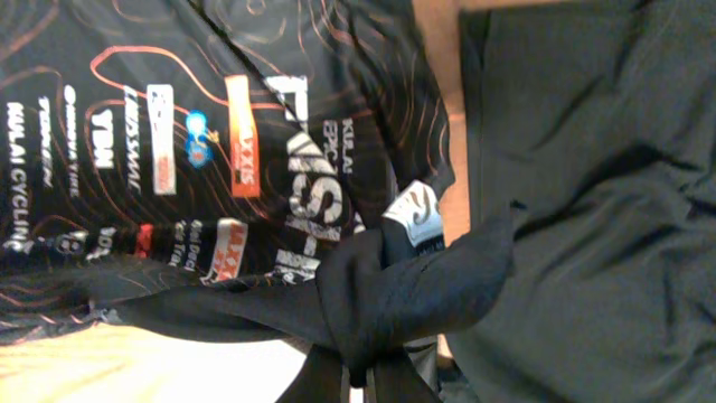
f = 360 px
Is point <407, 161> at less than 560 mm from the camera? Yes.
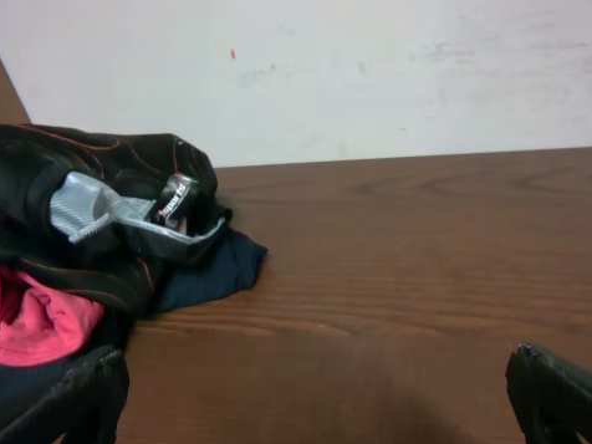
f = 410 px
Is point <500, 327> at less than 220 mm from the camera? No.
